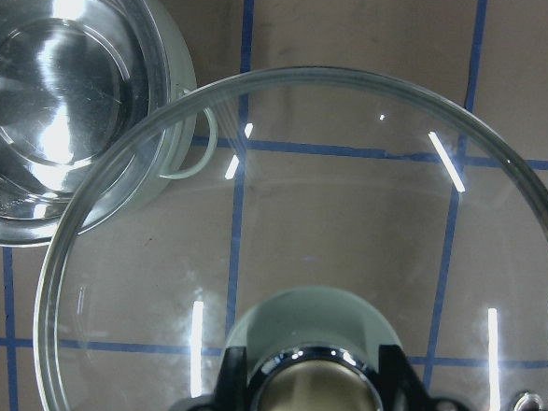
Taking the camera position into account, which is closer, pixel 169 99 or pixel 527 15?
pixel 169 99

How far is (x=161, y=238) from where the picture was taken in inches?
18.08

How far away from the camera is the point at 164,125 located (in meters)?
0.206

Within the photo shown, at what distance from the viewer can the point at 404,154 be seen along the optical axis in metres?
0.462

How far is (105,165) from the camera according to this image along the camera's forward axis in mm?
203

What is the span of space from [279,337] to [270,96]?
0.339 metres

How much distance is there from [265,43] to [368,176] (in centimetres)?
17.4

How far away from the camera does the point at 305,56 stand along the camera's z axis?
44.0cm

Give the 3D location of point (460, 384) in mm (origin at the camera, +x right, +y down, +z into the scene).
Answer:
(218, 209, 499)

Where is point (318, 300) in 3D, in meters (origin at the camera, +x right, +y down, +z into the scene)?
(0.017, 0.035, 0.160)

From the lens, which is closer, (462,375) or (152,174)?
(152,174)

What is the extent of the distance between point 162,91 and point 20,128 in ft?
0.586

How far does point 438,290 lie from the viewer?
487 mm

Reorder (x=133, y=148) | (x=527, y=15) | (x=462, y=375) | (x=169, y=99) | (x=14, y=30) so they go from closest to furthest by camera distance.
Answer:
1. (x=133, y=148)
2. (x=169, y=99)
3. (x=14, y=30)
4. (x=527, y=15)
5. (x=462, y=375)

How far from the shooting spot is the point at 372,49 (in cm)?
44.0

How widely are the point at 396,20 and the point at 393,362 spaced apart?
39.0 centimetres

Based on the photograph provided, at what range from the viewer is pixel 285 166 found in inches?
18.14

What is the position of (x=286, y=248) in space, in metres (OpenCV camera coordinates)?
(0.013, 0.048, 0.475)

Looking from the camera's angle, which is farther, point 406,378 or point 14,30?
point 14,30

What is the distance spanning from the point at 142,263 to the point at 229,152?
14.7 cm

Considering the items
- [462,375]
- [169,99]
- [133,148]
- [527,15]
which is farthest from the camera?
[462,375]

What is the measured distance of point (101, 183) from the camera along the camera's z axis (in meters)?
0.204

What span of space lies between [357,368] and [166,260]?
355 millimetres
